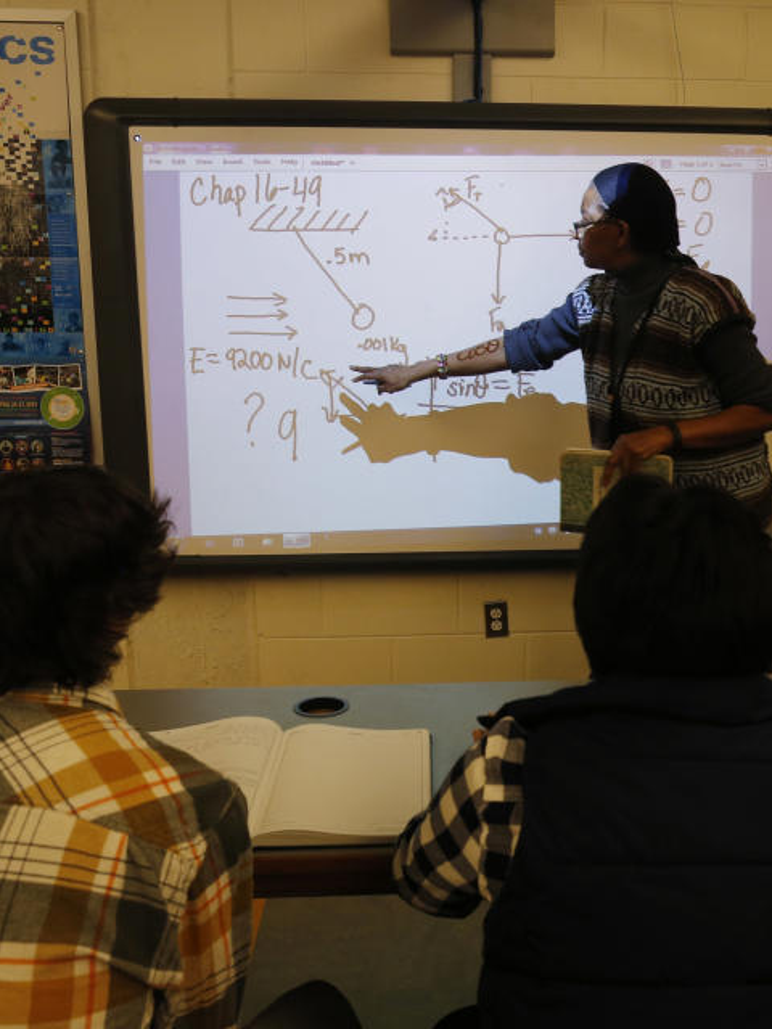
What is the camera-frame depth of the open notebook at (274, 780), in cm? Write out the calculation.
Edges: (152, 735), (430, 735)
True size across the line of sight ≈ 38.4 cm
Size in the image = 430 - 152 = 278 px
Focal length ≈ 1090 px
Depth = focal length × true size / size in the image = 1090 × 38.4 / 278 = 150.6 cm
